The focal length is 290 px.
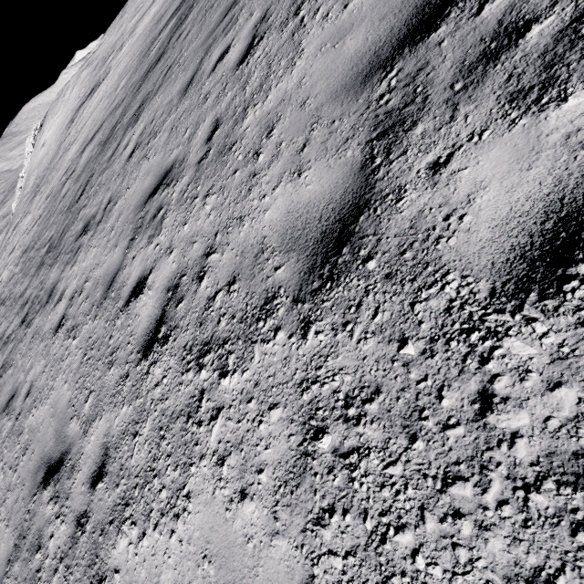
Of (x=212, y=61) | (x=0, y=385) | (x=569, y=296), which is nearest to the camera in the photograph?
(x=569, y=296)

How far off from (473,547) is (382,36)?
124 inches

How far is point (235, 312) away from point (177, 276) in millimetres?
1220

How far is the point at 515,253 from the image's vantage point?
122cm

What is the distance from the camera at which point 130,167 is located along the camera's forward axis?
6.51 m

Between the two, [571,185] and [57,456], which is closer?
[571,185]

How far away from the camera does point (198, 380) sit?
2311 mm

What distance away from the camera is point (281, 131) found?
2775mm

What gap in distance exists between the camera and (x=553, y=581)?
887 millimetres

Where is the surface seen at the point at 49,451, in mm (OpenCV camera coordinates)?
(-3207, 2108, 3865)

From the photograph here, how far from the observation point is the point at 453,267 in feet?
4.46

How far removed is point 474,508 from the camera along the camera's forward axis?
1.05m

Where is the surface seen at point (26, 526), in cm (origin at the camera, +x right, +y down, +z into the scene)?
(-323, 284, 354)

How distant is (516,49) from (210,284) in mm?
2530

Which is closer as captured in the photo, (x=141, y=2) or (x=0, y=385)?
(x=0, y=385)

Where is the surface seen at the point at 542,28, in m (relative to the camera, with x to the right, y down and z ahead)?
(1.25, -1.32, 1.46)

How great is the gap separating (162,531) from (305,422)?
55.5 inches

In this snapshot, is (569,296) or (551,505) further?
(569,296)

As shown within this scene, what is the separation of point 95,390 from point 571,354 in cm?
434

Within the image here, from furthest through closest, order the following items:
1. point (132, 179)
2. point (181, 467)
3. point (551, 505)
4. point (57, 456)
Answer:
point (132, 179) > point (57, 456) > point (181, 467) > point (551, 505)

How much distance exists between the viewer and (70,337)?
16.4 feet

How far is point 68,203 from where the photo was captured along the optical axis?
10617 millimetres

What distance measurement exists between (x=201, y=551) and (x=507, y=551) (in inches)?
64.5
